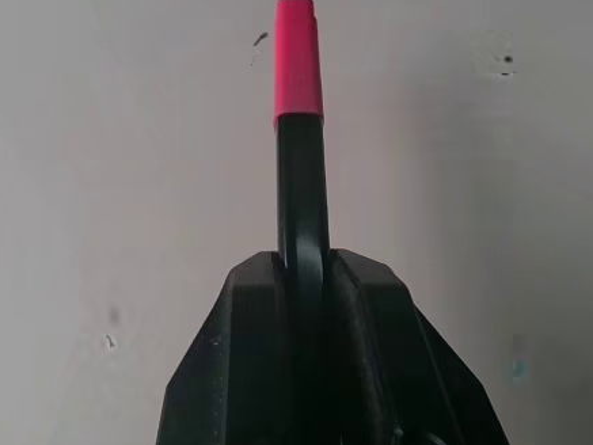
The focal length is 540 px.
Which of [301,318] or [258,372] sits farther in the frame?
[301,318]

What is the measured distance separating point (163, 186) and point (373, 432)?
0.108 m

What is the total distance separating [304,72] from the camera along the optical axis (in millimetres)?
106

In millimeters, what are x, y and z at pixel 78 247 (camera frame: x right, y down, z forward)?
(-63, 7, 150)

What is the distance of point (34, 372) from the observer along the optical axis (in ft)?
0.445

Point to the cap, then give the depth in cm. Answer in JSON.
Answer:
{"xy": [297, 57], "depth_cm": 10.8}

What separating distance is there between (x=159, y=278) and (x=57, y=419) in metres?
0.044

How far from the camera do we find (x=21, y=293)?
14.6cm

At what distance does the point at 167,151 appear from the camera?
15.9 centimetres

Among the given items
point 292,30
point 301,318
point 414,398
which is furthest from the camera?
point 292,30

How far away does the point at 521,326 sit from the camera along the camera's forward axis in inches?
5.26

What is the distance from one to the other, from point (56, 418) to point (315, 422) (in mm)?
85

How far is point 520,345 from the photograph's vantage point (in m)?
0.132

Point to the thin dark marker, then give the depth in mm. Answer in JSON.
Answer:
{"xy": [303, 183], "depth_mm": 96}

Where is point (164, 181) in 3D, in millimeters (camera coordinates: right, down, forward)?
(-39, -12, 155)

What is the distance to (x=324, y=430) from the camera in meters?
0.077

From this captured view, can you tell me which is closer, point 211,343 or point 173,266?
point 211,343

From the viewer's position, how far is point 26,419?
0.427 ft
